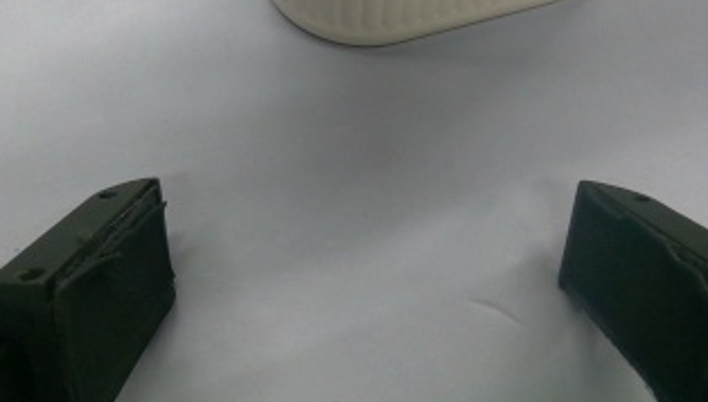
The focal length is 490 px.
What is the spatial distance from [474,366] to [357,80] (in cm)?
7.3

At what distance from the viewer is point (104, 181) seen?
0.109 m

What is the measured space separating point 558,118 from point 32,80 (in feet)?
0.432

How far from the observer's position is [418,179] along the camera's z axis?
0.372 ft

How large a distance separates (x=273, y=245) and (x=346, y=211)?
0.018 meters

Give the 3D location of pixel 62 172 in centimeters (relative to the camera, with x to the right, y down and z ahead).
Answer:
(-6.7, -0.6, 11.0)

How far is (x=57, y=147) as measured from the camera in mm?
112

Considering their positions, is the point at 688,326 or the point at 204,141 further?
the point at 204,141

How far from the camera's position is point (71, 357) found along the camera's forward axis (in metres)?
0.062

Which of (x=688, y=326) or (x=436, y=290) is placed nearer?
(x=688, y=326)

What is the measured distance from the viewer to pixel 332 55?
12.8 centimetres

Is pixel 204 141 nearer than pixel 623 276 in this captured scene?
No

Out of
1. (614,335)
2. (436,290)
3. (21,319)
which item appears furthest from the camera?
(436,290)

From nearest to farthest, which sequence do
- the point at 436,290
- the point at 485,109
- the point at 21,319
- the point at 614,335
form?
the point at 21,319, the point at 614,335, the point at 436,290, the point at 485,109

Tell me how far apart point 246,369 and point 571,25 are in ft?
0.398

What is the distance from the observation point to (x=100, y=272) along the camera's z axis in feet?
0.223

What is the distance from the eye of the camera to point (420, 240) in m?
0.107

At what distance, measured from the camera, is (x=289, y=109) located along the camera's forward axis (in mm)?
120

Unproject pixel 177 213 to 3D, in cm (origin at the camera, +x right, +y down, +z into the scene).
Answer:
(-3.9, 0.3, 10.7)

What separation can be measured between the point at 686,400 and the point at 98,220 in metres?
0.089

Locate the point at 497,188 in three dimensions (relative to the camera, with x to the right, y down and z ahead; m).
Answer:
(0.033, -0.003, 0.113)

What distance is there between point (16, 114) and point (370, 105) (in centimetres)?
8.6

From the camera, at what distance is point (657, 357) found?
7.2 centimetres
